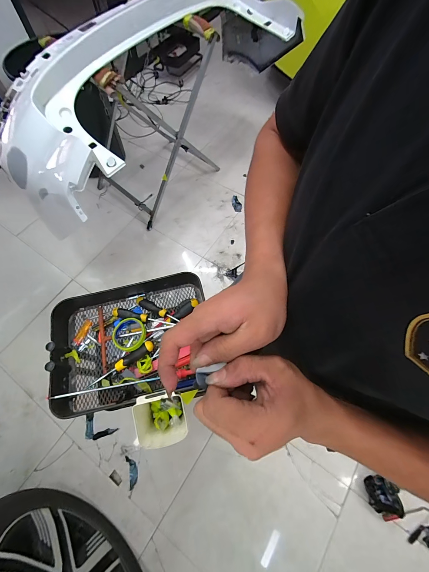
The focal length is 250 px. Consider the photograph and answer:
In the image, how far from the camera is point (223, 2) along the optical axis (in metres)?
1.24

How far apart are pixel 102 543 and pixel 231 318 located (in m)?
1.29

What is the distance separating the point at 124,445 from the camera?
1.19 m

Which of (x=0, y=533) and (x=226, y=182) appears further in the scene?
(x=226, y=182)

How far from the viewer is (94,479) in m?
1.12

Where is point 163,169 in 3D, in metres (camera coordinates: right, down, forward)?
(-0.447, -0.991, 1.998)

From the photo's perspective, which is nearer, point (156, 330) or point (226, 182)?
point (156, 330)

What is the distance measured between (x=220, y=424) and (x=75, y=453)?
4.508 ft

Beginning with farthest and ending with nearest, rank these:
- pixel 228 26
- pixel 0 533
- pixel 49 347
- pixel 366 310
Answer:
pixel 228 26, pixel 0 533, pixel 49 347, pixel 366 310

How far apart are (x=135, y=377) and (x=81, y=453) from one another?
89.2cm

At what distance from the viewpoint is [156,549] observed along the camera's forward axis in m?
1.05

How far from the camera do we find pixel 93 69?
94.7cm

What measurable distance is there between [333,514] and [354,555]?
142mm

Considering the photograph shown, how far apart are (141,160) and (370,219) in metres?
2.17

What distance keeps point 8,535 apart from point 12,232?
1.76 metres

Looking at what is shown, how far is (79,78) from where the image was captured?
35.53 inches

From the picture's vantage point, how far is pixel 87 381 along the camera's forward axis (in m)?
0.66

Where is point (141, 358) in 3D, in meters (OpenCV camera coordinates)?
(-0.204, 0.193, 0.662)

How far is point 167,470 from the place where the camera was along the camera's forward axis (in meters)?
1.17

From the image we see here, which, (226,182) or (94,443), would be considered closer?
(94,443)

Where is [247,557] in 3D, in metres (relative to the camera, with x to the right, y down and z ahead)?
(0.129, 1.131, 1.087)

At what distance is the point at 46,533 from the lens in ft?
2.71

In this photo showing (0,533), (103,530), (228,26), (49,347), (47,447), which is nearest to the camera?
(49,347)
